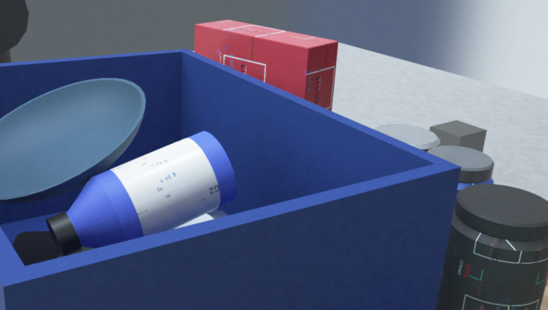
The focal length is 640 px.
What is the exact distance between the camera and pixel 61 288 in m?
0.293

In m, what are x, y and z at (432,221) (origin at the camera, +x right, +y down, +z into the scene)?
(0.109, 0.046, 0.443)

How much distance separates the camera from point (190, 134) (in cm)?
74.1

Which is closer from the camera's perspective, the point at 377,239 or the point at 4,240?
the point at 4,240

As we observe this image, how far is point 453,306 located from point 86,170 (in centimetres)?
30.4

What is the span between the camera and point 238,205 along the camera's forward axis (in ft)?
2.223

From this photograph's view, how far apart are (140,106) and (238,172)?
6.98 inches

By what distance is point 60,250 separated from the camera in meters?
0.450

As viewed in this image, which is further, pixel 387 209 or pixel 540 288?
pixel 540 288

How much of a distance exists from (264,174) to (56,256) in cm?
21.1

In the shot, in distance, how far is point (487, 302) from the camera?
1.628ft

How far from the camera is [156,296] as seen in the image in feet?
1.069

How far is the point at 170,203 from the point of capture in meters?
0.458

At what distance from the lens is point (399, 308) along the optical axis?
17.92 inches

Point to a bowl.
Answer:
[66,137]

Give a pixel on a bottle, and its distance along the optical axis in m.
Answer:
[147,196], 0.450 m

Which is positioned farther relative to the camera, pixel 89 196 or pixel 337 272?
pixel 89 196

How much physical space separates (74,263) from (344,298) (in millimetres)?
186

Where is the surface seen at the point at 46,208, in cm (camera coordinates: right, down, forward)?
(-24.5, 5.8, 69.4)
